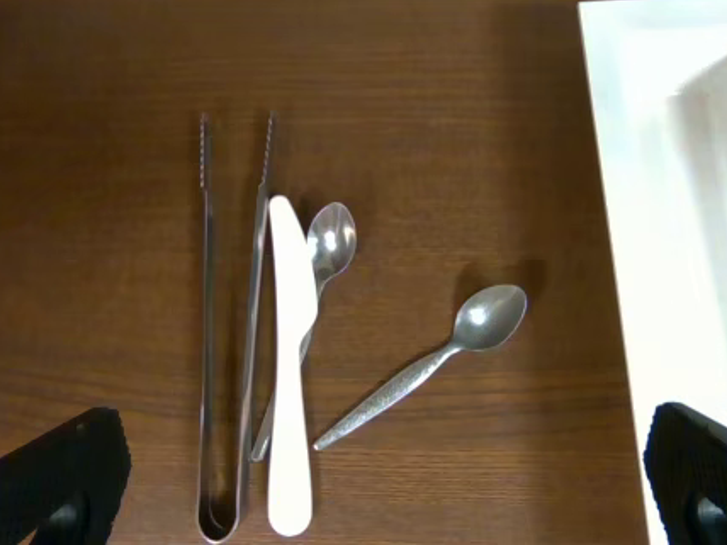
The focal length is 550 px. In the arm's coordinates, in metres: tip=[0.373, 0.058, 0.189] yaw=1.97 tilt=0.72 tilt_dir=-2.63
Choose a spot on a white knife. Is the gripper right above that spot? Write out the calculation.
White knife: at (296, 287)
Going straight down, the gripper lands at: (422, 403)
Gap right in the picture ≈ -0.068 m
Gap up in the picture ≈ 0.060 m
Picture right, in the arm's axes = (cos(yaw), sin(yaw)) = (cos(1.97), sin(1.97)) = (-0.389, 0.921)
Picture up, in the arm's axes = (-sin(yaw), cos(yaw)) = (-0.921, -0.389)
Move = gap right × picture right + gap up × picture up = -0.068 × (-0.389, 0.921) + 0.060 × (-0.921, -0.389) = (-0.029, -0.086) m
Goal = tip + move = (0.373, 0.058) + (-0.029, -0.086) = (0.344, -0.028) m
Distance to move = √((-0.029)² + (-0.086)²) = 0.091 m
Lined up (within 0.02 m)? 0.091 ≥ 0.02, so no
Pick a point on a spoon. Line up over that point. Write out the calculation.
Spoon: at (493, 309)
Going straight down, the gripper lands at: (422, 403)
Gap right in the picture ≈ 0.037 m
Gap up in the picture ≈ 0.047 m
Picture right, in the arm's axes = (cos(yaw), sin(yaw)) = (cos(1.97), sin(1.97)) = (-0.389, 0.921)
Picture up, in the arm's axes = (-sin(yaw), cos(yaw)) = (-0.921, -0.389)
Move = gap right × picture right + gap up × picture up = 0.037 × (-0.389, 0.921) + 0.047 × (-0.921, -0.389) = (-0.058, 0.016) m
Goal = tip + move = (0.373, 0.058) + (-0.058, 0.016) = (0.315, 0.074) m
Distance to move = √((-0.058)² + 0.016²) = 0.060 m
Lined up before moving (within 0.02 m)? 0.060 ≥ 0.02, so no
